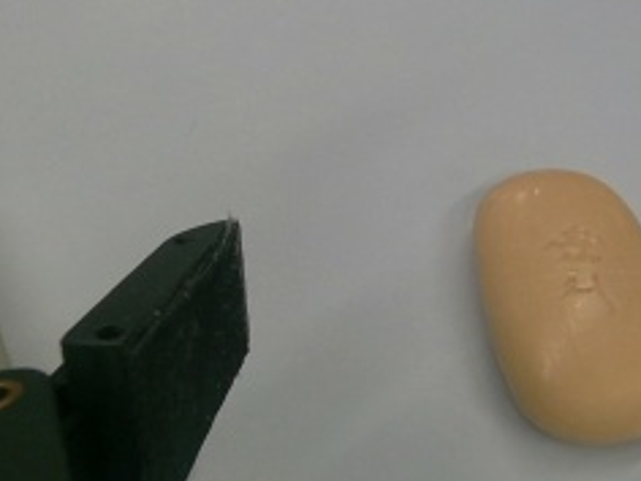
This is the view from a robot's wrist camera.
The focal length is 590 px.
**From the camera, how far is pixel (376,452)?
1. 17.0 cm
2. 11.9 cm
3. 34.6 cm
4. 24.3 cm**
1

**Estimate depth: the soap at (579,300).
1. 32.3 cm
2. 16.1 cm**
2

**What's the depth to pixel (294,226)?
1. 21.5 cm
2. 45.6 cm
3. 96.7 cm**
1

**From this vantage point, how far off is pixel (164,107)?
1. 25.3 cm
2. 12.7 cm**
1

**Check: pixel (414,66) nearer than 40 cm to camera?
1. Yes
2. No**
1

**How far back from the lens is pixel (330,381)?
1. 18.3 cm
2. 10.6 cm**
1

